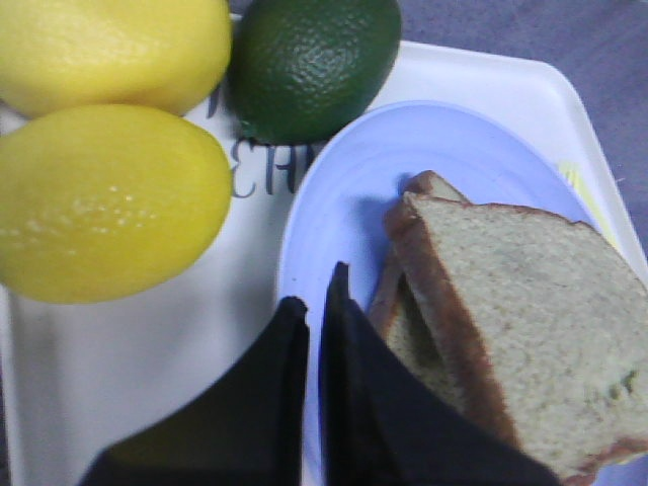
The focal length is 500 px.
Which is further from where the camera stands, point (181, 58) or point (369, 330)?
point (181, 58)

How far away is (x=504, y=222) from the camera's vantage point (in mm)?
218

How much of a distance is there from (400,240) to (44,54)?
0.454ft

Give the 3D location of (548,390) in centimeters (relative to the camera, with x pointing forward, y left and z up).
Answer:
(17.8, -7.9, -6.0)

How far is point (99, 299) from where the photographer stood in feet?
0.477

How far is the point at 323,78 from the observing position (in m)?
0.196

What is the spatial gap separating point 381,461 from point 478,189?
241 millimetres

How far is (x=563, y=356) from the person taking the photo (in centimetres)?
19.1

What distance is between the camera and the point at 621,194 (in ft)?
1.349

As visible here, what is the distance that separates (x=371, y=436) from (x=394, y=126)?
0.657ft

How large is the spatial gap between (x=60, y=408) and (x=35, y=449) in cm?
1.3

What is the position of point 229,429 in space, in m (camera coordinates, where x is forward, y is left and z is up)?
(0.065, 0.012, -0.027)

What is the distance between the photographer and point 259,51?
19.3cm

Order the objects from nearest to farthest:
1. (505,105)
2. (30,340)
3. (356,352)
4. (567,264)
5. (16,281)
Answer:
(356,352)
(16,281)
(30,340)
(567,264)
(505,105)

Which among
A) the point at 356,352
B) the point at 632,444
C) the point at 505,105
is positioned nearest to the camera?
the point at 356,352

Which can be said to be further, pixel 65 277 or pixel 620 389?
pixel 620 389

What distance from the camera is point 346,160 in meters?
0.238

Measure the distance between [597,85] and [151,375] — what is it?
1.487 ft

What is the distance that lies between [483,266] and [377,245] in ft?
0.193

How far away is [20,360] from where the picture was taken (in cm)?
15.4

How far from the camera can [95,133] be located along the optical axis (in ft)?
0.451

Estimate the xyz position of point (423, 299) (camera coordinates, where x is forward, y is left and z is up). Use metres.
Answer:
(0.190, -0.038, -0.030)

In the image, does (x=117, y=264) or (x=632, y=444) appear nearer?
(x=117, y=264)
